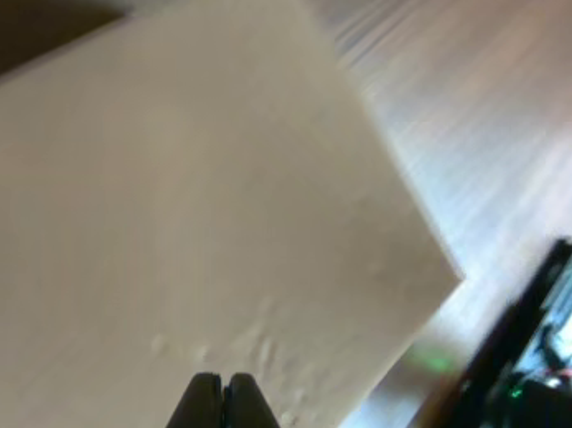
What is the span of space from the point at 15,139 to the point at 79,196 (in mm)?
21

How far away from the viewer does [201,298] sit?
0.486ft

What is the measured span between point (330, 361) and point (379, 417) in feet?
0.886

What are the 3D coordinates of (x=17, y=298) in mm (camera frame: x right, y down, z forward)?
(-65, 21, 123)

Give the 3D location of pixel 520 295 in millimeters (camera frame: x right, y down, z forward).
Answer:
(220, 77, 532)

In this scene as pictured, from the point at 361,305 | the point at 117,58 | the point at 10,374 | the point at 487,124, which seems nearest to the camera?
the point at 10,374

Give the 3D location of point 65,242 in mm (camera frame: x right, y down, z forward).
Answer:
(-57, 7, 132)

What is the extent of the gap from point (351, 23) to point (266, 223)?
0.217 m

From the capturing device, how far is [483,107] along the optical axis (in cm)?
44.9

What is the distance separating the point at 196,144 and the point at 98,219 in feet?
0.123

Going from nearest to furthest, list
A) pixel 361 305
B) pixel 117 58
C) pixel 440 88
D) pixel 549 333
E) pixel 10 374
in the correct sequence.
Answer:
pixel 10 374 → pixel 117 58 → pixel 361 305 → pixel 440 88 → pixel 549 333

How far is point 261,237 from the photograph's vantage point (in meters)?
0.162

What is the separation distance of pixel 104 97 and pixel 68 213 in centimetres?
3.2

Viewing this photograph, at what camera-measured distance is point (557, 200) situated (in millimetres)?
558

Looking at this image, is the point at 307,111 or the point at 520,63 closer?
the point at 307,111

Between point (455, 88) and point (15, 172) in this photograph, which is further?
point (455, 88)

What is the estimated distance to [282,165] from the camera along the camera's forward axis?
0.172m

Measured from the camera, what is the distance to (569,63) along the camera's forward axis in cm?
54.0

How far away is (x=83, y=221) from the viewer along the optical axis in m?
0.135

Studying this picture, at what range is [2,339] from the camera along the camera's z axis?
12.0 centimetres

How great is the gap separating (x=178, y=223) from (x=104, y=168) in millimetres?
26

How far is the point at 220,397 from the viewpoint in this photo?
0.082 m

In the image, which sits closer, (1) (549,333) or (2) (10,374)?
(2) (10,374)
